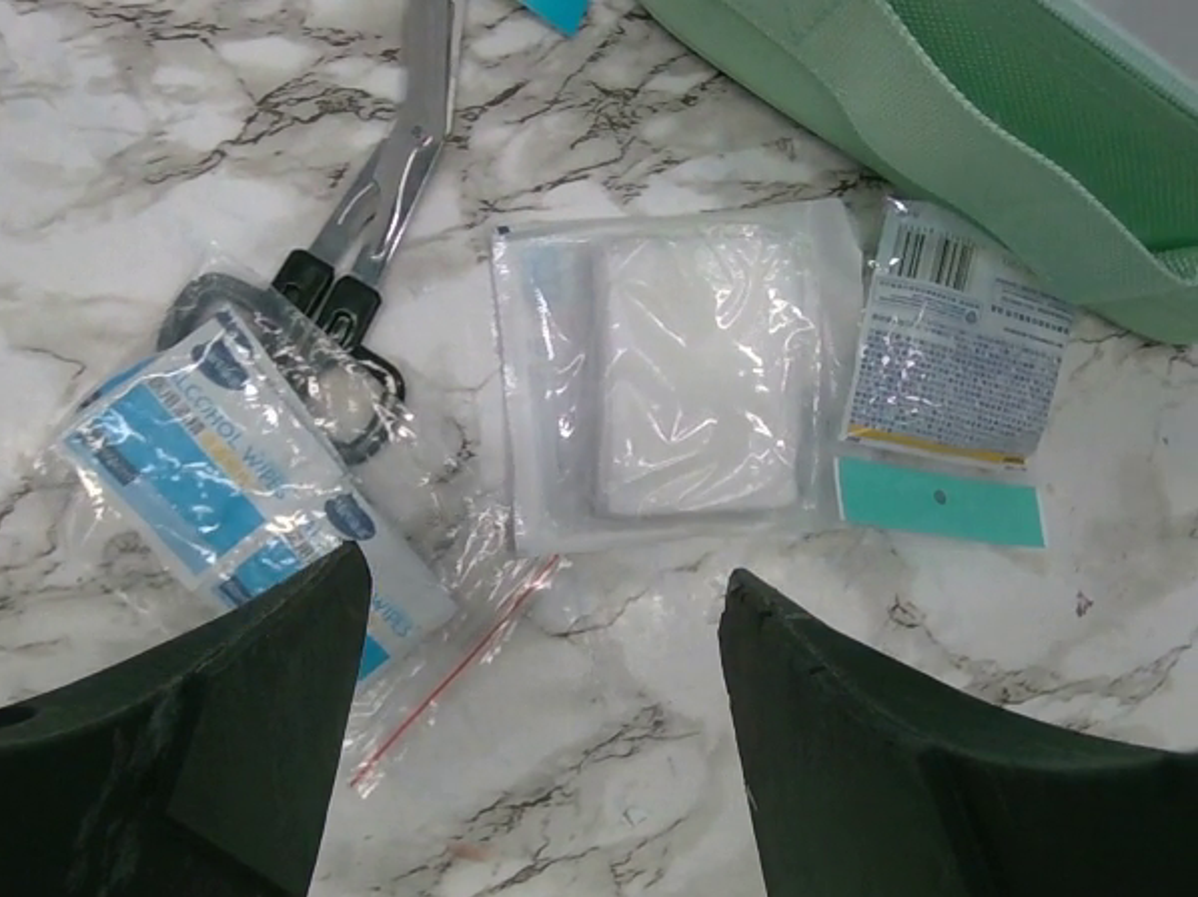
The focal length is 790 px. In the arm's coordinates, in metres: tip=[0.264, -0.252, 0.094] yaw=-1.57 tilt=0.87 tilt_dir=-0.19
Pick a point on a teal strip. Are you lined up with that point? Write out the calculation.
Teal strip: at (942, 503)
Where the gripper would land if lowered straight down: (483, 550)
Offset right in the image ≈ 0.136 m
Offset up in the image ≈ 0.012 m
Image right, in the arm's axes = (cos(yaw), sin(yaw)) = (cos(-1.57), sin(-1.57)) = (0.001, -1.000)
Image up, in the arm's axes = (-sin(yaw), cos(yaw)) = (1.000, 0.001)
Move = offset right * image right + offset up * image up = 0.136 * (0.001, -1.000) + 0.012 * (1.000, 0.001) = (0.012, -0.136) m
Goal = tip + move = (0.264, -0.252) + (0.012, -0.136) = (0.276, -0.388) m
Length of the move = sqrt(0.012^2 + (-0.136)^2) = 0.137 m
Lined up (within 0.02 m)? 0.137 >= 0.02, so no
